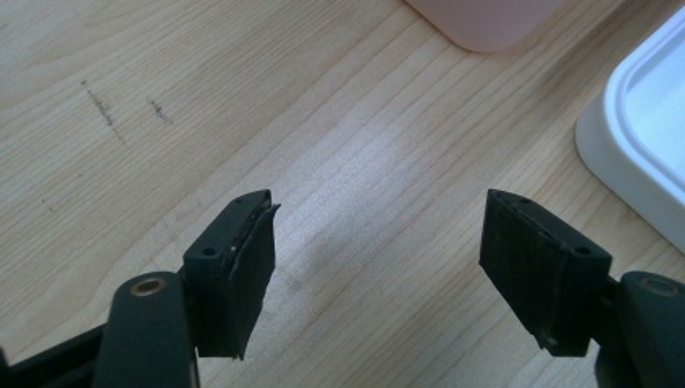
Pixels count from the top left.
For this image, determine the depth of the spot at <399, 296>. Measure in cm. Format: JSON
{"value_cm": 13.7}
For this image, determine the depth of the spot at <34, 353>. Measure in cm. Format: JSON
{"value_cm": 14.1}
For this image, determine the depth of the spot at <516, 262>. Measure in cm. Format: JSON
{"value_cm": 8.5}
